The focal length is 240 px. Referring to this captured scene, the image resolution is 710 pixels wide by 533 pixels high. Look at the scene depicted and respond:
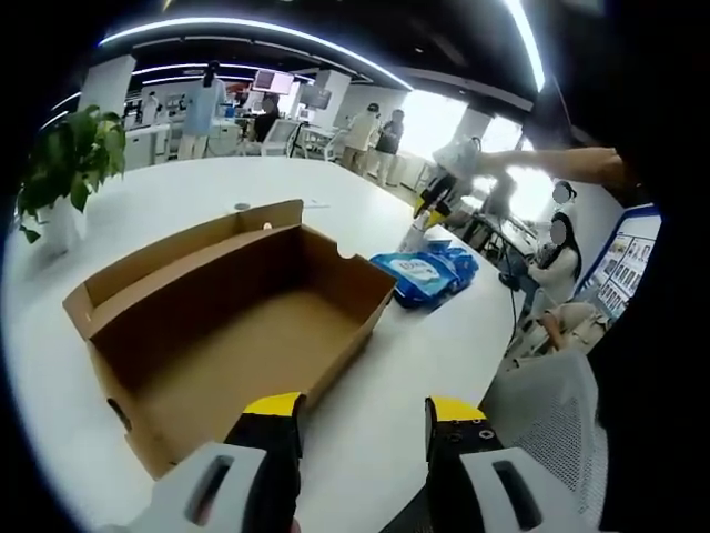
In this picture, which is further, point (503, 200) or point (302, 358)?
point (503, 200)

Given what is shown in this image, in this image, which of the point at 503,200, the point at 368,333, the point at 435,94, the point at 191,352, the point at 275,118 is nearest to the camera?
the point at 191,352

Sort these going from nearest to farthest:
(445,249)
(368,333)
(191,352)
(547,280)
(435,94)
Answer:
(191,352), (368,333), (445,249), (547,280), (435,94)

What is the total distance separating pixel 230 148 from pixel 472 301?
2.988m

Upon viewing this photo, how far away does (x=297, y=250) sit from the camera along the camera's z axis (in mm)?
310

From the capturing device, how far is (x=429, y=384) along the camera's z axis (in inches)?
11.04

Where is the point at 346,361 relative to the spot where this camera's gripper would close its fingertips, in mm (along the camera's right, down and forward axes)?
(-18, 35, 140)

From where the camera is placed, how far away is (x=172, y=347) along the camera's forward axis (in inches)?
6.92

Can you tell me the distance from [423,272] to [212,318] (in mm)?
346

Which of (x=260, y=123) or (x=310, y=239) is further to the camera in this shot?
(x=260, y=123)

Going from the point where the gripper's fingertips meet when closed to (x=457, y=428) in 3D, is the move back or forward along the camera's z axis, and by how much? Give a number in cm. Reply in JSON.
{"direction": "back", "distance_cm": 4.9}

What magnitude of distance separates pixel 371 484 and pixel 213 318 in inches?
9.55

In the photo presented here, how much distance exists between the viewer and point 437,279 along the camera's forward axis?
417mm

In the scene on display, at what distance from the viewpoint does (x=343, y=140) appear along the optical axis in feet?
8.908

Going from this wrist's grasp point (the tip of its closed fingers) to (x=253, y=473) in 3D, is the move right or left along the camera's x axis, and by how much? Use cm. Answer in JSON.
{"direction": "left", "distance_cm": 2.7}

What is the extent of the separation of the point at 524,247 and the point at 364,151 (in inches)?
108.66

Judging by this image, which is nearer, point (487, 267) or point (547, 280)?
point (487, 267)

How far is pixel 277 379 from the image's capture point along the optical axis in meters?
0.216

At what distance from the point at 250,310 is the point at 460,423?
0.265 meters

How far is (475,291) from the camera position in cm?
53.4

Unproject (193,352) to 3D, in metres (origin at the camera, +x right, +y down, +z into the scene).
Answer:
(-0.183, 0.069, 0.195)

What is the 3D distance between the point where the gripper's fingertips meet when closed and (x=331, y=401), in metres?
0.125

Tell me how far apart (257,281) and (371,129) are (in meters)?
3.250

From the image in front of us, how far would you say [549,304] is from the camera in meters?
1.237

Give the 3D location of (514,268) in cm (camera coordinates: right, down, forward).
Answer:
(111.2, -14.9, 148.0)

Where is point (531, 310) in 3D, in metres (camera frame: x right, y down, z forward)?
(1.198, 0.158, 1.359)

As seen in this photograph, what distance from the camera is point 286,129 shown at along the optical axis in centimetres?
192.6
